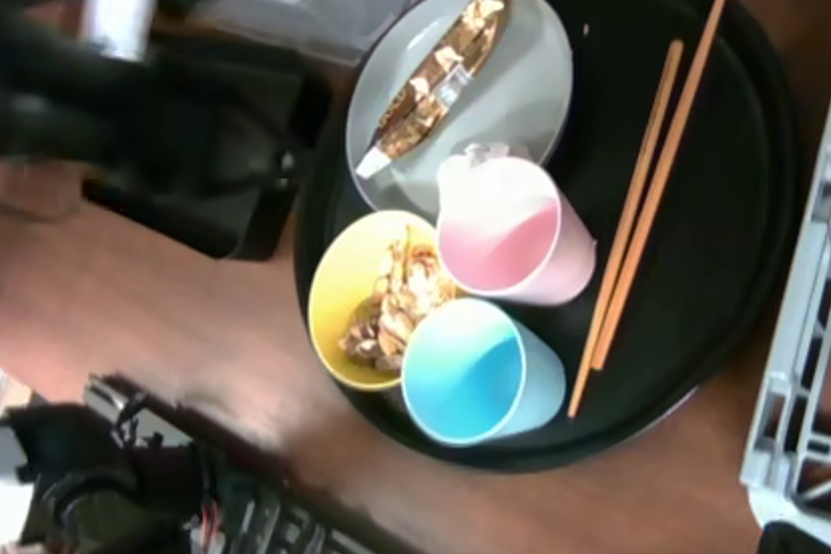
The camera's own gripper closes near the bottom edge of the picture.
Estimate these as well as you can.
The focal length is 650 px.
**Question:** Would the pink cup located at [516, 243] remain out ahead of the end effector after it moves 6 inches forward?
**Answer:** yes

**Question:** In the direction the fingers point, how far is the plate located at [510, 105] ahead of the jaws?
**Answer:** 0.409 metres

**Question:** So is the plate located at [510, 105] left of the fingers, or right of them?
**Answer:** right

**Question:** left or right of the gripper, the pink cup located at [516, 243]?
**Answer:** right

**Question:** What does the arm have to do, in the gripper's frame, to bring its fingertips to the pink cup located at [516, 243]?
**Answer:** 0.026 metres right / 0.048 metres down / 0.286 metres forward

